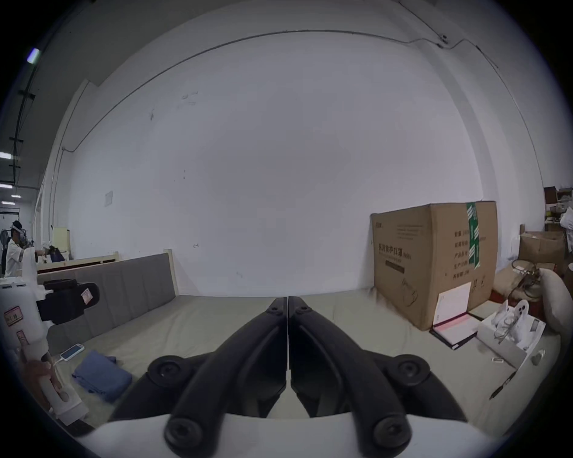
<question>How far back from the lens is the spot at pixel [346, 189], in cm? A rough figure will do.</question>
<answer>109 cm</answer>
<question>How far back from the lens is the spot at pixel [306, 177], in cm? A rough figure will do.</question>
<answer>111 cm</answer>
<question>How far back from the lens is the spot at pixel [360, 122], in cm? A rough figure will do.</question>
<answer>107 cm</answer>
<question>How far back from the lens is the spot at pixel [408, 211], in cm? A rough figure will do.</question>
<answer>62 cm</answer>
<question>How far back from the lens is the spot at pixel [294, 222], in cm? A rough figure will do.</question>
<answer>112 cm</answer>
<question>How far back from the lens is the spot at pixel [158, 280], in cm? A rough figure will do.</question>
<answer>99 cm</answer>
